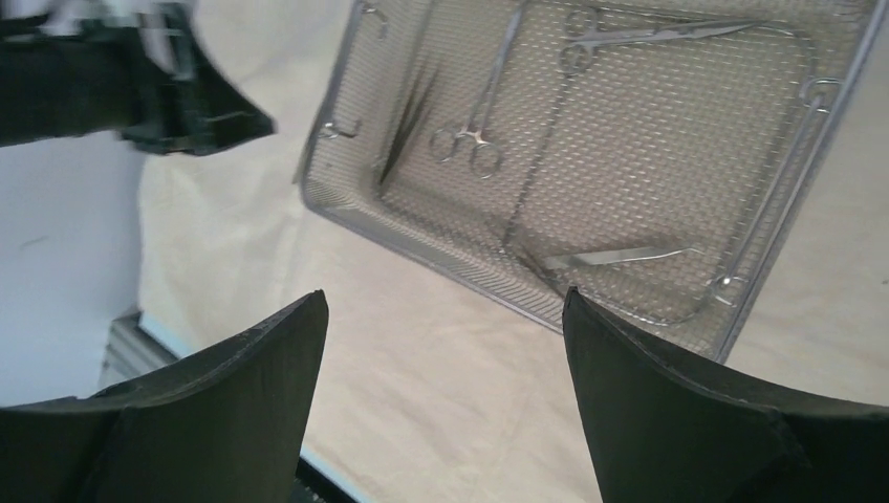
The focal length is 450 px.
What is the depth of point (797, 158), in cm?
28.3
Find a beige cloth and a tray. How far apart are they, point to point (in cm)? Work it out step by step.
Beige cloth: pixel (446, 421), depth ≈ 40.0 cm
Tray: pixel (662, 146), depth ≈ 32.2 cm
Gap across the image ≈ 27.4 cm
Depth gap = 40.0 - 32.2 = 7.8 cm
Straight-line distance = sqrt(gap across the image^2 + depth gap^2) = sqrt(27.4^2 + 7.8^2) = 28.5 cm
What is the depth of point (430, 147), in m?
0.416
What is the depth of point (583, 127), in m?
0.349
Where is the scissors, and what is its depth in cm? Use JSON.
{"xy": [587, 39], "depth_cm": 34.9}
